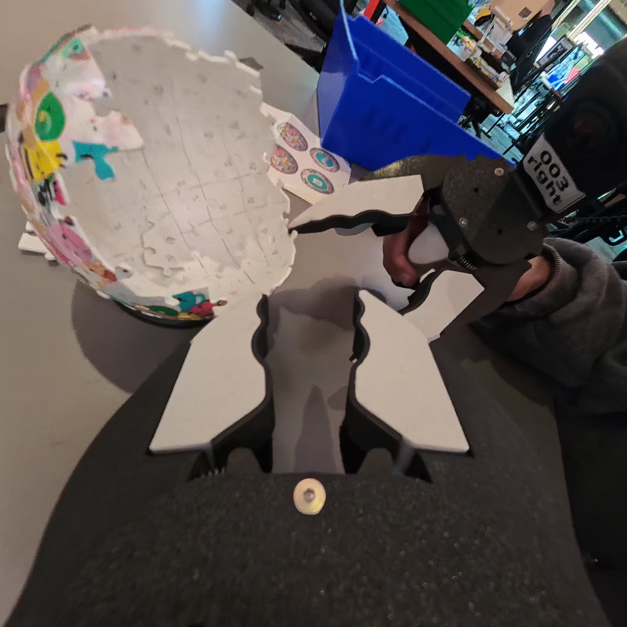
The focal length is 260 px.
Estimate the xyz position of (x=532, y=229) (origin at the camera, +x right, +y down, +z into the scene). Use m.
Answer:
(0.135, -0.052, 0.163)

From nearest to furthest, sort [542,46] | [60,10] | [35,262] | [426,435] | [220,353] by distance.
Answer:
[426,435] < [220,353] < [35,262] < [60,10] < [542,46]

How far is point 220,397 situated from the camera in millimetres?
73

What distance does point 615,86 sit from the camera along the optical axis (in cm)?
9.2

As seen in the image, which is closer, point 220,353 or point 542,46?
point 220,353

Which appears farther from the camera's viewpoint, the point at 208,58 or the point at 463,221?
the point at 463,221

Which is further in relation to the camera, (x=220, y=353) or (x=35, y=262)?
(x=35, y=262)

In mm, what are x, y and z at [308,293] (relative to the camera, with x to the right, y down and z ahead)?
(-4, -18, 240)

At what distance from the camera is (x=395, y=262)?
221mm

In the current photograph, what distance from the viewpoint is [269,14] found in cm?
229.6

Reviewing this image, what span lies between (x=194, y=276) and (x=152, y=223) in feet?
0.095

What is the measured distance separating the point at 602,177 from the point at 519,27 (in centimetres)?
242.8

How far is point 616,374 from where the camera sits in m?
0.257

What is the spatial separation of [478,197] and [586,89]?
65 mm

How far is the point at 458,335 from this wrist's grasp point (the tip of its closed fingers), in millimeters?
241

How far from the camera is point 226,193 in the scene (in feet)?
0.484

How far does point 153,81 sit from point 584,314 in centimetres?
36.4

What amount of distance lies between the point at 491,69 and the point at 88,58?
1.600 meters

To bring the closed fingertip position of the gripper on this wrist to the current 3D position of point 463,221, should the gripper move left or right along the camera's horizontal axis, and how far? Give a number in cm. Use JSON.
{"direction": "right", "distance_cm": 9.5}

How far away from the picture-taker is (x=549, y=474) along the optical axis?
0.880 ft

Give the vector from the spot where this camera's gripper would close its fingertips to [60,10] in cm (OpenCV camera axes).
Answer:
(-25.4, -29.6, 12.3)

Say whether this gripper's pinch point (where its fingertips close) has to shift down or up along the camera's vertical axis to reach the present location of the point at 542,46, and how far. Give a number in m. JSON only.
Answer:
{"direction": "up", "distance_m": 1.923}

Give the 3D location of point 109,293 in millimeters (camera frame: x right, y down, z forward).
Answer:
(-85, -9, 110)

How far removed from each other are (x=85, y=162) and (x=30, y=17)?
1.092 feet

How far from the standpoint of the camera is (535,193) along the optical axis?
0.531ft

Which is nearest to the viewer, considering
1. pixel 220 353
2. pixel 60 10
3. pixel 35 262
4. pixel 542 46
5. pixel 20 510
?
pixel 220 353

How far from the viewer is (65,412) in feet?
0.442
